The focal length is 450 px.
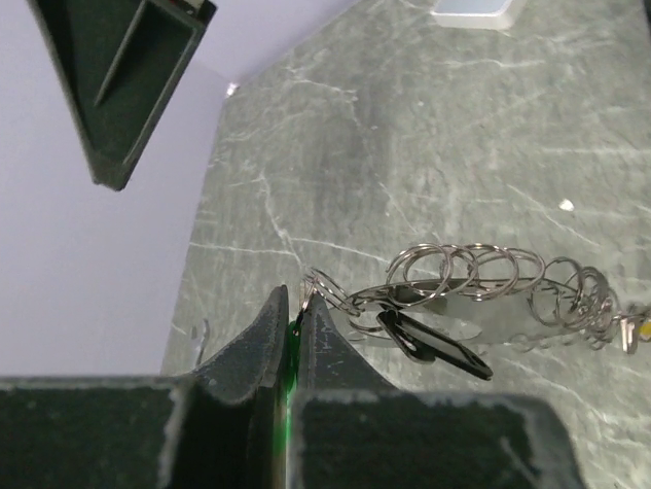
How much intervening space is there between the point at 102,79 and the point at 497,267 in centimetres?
31.6

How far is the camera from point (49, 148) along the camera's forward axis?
2.216ft

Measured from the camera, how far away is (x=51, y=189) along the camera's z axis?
0.668m

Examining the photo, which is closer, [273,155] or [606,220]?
[606,220]

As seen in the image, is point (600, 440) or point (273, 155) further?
point (273, 155)

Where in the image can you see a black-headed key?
(436, 347)

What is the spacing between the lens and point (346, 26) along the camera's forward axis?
2.228 feet

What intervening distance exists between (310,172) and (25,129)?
0.438 metres

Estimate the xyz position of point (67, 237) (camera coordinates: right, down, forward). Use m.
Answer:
(-0.396, -0.011, 0.672)

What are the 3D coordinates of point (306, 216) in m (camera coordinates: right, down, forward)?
(-0.024, -0.036, 0.585)

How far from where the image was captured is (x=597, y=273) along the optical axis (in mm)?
313

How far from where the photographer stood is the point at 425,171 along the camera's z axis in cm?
46.6

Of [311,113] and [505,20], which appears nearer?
[505,20]

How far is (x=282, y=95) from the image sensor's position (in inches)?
29.60

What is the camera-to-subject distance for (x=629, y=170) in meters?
0.325

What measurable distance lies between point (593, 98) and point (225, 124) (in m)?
0.675

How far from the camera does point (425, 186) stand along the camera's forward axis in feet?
1.503

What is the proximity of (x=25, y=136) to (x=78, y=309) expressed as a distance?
0.271m
